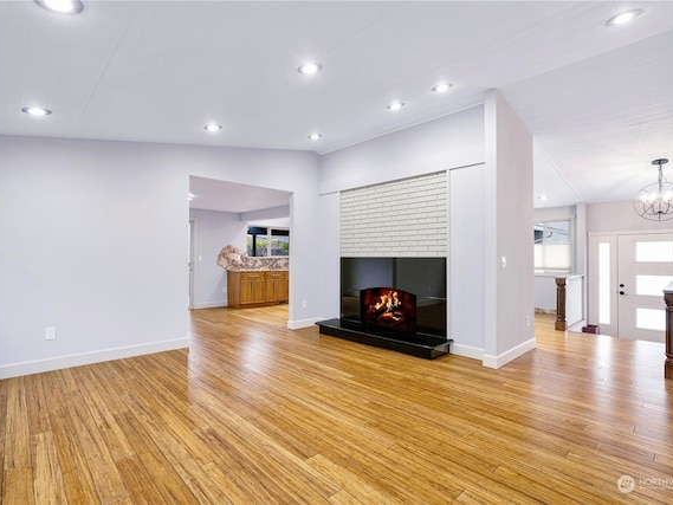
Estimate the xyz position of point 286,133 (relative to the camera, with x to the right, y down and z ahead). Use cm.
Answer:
(-64, -152, 449)

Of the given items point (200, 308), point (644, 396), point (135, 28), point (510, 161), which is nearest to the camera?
point (135, 28)

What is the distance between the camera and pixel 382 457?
2.09 m

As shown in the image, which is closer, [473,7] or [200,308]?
[473,7]

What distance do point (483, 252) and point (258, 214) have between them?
5698 millimetres

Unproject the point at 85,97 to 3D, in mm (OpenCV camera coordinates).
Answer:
(-2022, -1247, 2802)

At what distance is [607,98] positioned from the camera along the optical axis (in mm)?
3757

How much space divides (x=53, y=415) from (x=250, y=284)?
18.2ft

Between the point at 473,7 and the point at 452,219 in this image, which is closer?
the point at 473,7

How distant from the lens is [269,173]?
209 inches

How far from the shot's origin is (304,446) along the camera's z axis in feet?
7.19

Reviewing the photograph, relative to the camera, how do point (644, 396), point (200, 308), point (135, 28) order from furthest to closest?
point (200, 308) → point (644, 396) → point (135, 28)

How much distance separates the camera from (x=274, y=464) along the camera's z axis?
6.57 ft

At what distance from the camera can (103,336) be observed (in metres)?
3.93

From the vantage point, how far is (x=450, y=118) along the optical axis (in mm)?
4221

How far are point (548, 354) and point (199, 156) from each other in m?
4.99

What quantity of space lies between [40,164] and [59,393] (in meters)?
2.31

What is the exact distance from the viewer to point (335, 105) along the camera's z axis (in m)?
3.72

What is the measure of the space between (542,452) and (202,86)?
3.55 m

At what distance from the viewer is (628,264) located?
722 cm

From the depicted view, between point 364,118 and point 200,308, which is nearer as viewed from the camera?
point 364,118

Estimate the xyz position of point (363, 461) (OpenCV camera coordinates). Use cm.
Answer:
(15, 120, 204)

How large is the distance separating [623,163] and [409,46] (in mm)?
4776
